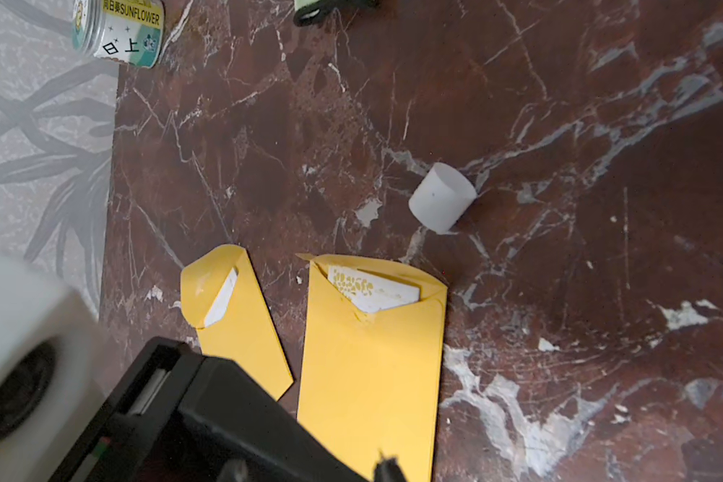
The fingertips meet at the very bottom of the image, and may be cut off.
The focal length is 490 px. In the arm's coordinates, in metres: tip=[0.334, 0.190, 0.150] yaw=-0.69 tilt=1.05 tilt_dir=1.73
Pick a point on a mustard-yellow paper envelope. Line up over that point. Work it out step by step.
Mustard-yellow paper envelope: pixel (369, 375)
Spot straight below the gripper: (618, 386)
Error right in the picture ≈ -0.128 m
Error up in the picture ≈ -0.014 m (as if seen from straight overhead; perspective puts the point's pixel above the landing spot)
Picture right, in the arm's axes = (cos(yaw), sin(yaw)) = (cos(-0.69), sin(-0.69)) = (0.771, -0.637)
Picture up, in the arm's axes = (-sin(yaw), cos(yaw)) = (0.637, 0.771)
Move = error right · picture right + error up · picture up = -0.128 · (0.771, -0.637) + (-0.014) · (0.637, 0.771) = (-0.108, 0.071) m
Target = tip + move = (0.334, 0.190) + (-0.108, 0.071) = (0.226, 0.261) m
Distance to move = √((-0.108)² + 0.071²) = 0.129 m
Lined up before the move (within 0.02 m)? 0.129 ≥ 0.02, so no
